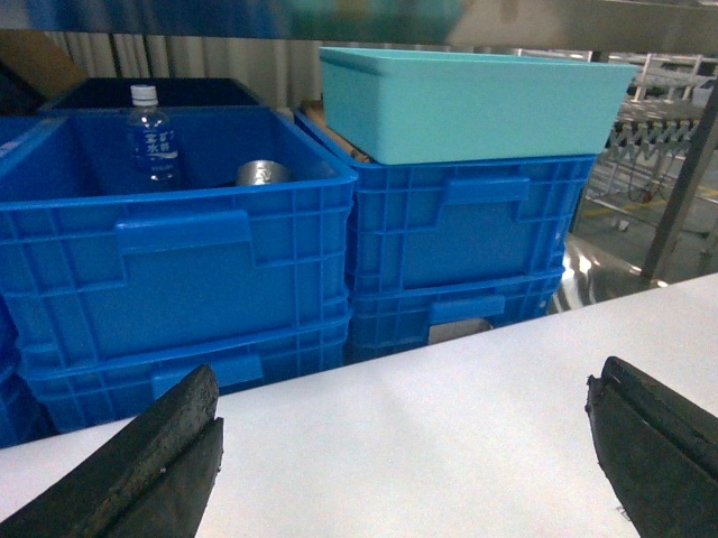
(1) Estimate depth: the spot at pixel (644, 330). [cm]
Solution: 59.4cm
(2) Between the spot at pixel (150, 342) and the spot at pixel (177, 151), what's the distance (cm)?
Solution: 40.9cm
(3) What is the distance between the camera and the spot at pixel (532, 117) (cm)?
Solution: 48.8cm
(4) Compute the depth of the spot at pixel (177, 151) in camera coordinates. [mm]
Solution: 720mm
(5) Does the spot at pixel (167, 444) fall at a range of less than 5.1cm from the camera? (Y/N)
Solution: N
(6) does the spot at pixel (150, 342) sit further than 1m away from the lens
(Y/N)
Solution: N
